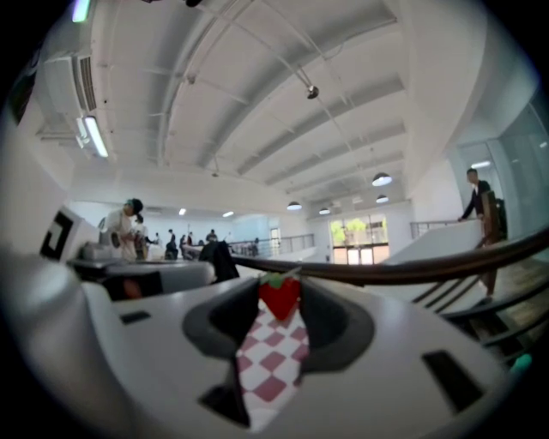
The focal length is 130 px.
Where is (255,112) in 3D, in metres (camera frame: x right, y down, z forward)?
(-0.477, -2.069, 2.148)

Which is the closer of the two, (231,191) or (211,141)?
(211,141)

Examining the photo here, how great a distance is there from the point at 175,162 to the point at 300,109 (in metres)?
4.008

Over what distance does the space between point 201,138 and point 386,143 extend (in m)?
5.514

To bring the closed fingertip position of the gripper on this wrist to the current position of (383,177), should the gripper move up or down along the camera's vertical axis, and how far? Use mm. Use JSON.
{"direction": "up", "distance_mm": 1073}

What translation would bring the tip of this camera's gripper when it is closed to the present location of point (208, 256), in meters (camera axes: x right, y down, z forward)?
(-0.508, 0.245, 0.748)

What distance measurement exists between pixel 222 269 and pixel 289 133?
372.2cm

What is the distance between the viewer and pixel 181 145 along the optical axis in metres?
2.800

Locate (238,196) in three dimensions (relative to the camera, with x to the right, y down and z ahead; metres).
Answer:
(-1.647, -0.802, 5.117)

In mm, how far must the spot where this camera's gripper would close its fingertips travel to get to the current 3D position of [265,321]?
648

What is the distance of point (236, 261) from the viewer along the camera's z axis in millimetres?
982

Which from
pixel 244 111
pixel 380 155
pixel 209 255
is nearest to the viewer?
pixel 209 255

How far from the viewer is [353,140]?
131.88 inches

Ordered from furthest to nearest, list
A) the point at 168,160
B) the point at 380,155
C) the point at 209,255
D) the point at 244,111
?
the point at 380,155
the point at 168,160
the point at 244,111
the point at 209,255

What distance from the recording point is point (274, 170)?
5.157 meters

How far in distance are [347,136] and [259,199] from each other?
413.4 centimetres

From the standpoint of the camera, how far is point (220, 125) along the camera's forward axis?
2543mm

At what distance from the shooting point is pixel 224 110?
2.149 m

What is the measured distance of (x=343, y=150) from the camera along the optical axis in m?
3.720

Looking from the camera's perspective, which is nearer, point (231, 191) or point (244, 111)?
point (244, 111)

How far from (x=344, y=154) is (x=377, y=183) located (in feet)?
4.717

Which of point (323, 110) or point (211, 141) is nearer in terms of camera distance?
point (323, 110)

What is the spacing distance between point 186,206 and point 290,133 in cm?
406.1

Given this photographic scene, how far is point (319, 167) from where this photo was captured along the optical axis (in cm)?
483.1

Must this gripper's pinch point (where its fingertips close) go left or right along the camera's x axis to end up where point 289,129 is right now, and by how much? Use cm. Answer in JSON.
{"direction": "right", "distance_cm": 28.0}

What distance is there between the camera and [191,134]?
254.0cm

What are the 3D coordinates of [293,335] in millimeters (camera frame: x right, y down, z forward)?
(61, 501, 425)
